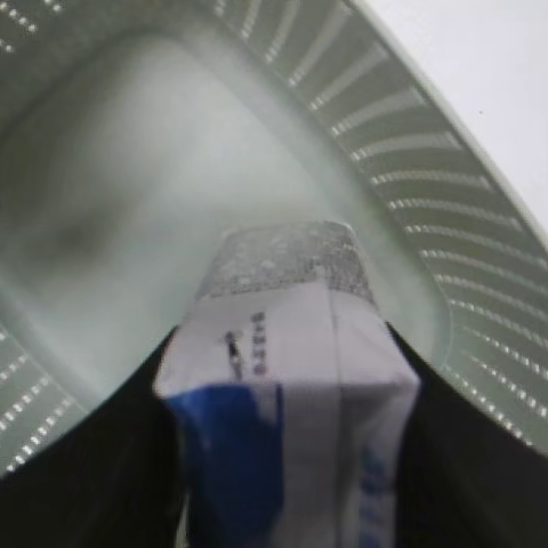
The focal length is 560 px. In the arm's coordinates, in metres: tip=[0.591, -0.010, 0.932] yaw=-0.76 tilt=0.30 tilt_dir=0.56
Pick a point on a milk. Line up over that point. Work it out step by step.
Milk: pixel (285, 387)
Where the gripper would land: (282, 370)
Offset right in the picture ~ -0.003 m
Offset up in the picture ~ 0.011 m, after correcting for the viewing angle (in raw pixels, the point is below the landing spot)
Picture right, in the arm's axes = (cos(yaw), sin(yaw)) = (cos(-0.76), sin(-0.76)) = (0.725, -0.689)
Picture up, in the arm's axes = (-sin(yaw), cos(yaw)) = (0.689, 0.725)
Move = offset right * picture right + offset up * picture up = -0.003 * (0.725, -0.689) + 0.011 * (0.689, 0.725) = (0.005, 0.010) m
Goal = tip + move = (0.591, -0.010) + (0.005, 0.010) = (0.596, 0.000) m
Length of the move = sqrt(0.005**2 + 0.010**2) = 0.011 m
Lined up to begin with (within 0.02 m)? 0.011 < 0.02, so yes
